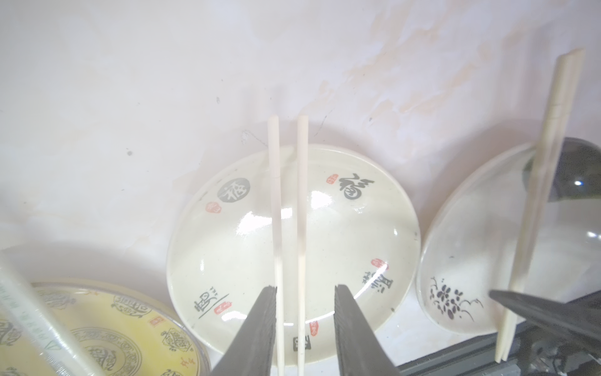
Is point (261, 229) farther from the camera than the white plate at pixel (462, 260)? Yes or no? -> No.
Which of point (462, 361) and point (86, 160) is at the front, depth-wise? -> It looks like point (86, 160) is nearer.
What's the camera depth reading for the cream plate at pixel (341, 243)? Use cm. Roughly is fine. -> 14 centimeters.
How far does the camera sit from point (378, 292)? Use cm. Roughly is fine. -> About 15 centimeters from the camera.
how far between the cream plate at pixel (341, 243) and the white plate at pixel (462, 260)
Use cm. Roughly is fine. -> Just about 10 centimeters.
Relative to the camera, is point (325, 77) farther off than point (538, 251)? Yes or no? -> No.
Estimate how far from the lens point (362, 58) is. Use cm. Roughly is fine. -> About 11 centimeters from the camera.
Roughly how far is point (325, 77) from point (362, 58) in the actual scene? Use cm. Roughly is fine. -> My estimate is 2 centimeters.
